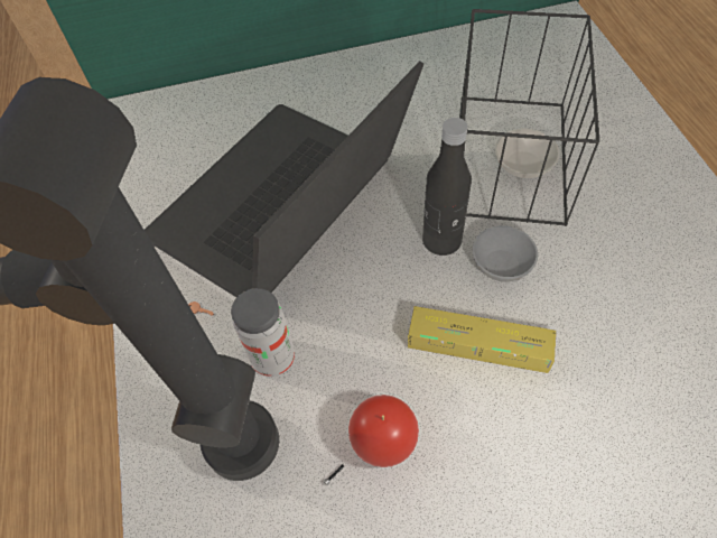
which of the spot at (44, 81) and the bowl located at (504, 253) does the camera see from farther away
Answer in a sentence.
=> Between the spot at (44, 81) and the bowl located at (504, 253), the one lying at greater depth is the bowl located at (504, 253).
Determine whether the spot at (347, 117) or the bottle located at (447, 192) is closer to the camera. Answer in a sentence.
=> The spot at (347, 117) and the bottle located at (447, 192) differ in depth, and the closer of them is the bottle located at (447, 192).
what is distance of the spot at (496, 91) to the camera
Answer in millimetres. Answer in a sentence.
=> The camera sees the spot at (496, 91) at a depth of 1067 mm.
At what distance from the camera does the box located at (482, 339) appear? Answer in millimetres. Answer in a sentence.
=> Seen from the camera, the box located at (482, 339) lies at a depth of 793 mm.
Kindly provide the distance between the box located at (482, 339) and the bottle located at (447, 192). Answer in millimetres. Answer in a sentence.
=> The segment joining the box located at (482, 339) and the bottle located at (447, 192) has a length of 195 mm.
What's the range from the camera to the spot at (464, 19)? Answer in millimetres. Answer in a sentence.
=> The image puts the spot at (464, 19) at a depth of 1215 mm.
